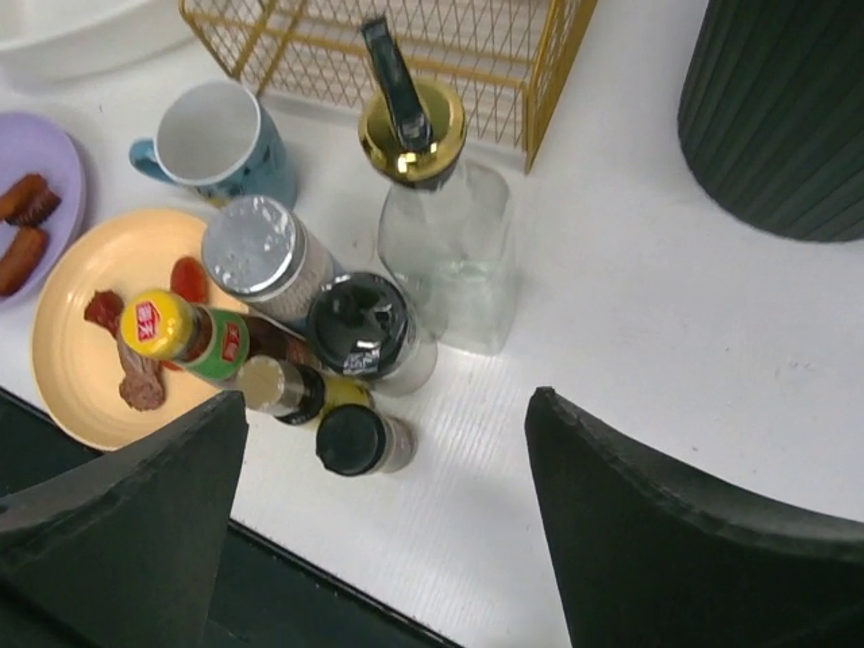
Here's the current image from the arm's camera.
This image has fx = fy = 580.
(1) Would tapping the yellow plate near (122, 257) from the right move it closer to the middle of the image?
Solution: No
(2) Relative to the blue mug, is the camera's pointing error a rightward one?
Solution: Yes
